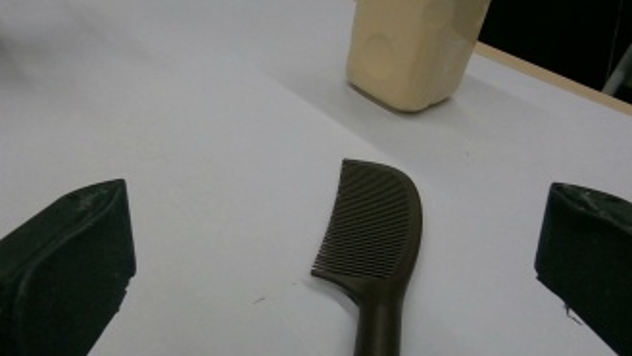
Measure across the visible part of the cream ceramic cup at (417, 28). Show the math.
Actual size ≈ 9.4 cm
Endpoints: (356, 11), (472, 44)
Apparent size = √((472 − 356)² + (44 − 11)²) = 121 px
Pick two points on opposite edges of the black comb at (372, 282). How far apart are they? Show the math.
Actual size ≈ 4.6 cm
Endpoints: (311, 273), (406, 287)
Apparent size = √((406 − 311)² + (287 − 273)²) = 96 px
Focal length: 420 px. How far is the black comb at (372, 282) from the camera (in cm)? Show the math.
Depth = focal length × actual size / apparent size = 420 × 4.6 / 96 = 20.1 cm
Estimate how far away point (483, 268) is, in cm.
22.4
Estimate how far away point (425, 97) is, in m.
0.329
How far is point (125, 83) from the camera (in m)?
0.340
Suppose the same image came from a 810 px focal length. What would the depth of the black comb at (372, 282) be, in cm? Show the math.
Depth = focal length × actual size / apparent size = 810 × 4.6 / 96 = 38.8 cm
